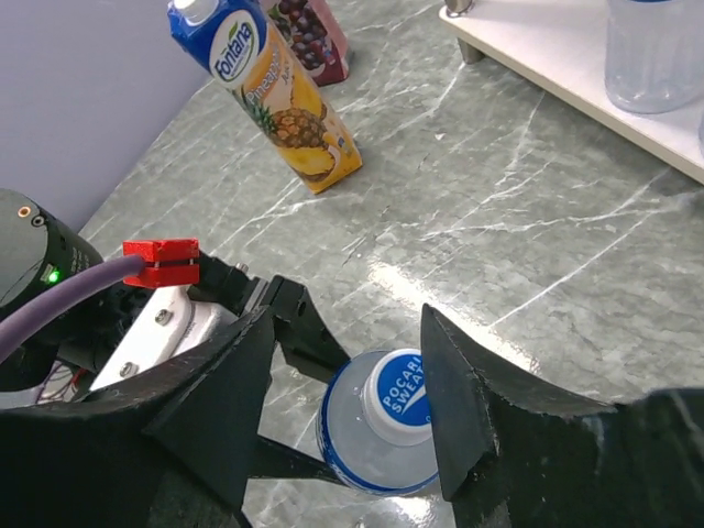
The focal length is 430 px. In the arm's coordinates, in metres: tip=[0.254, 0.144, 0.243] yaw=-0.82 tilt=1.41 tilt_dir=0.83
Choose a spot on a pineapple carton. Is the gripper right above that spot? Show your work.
Pineapple carton: pixel (228, 35)
Spot straight below the gripper: (487, 420)
Gap right in the image ≈ -0.127 m
Gap up in the image ≈ 0.276 m
Image right, in the arm's axes = (cos(yaw), sin(yaw)) = (cos(-0.82), sin(-0.82)) = (0.682, -0.731)
Image up, in the arm's axes = (-sin(yaw), cos(yaw)) = (0.731, 0.682)
Move = gap right * image right + gap up * image up = -0.127 * (0.682, -0.731) + 0.276 * (0.731, 0.682) = (0.115, 0.281) m
Target = tip + move = (0.254, 0.144) + (0.115, 0.281) = (0.369, 0.425) m
Length of the move = sqrt(0.115^2 + 0.281^2) = 0.304 m
Lined up (within 0.02 m)? 0.304 >= 0.02, so no
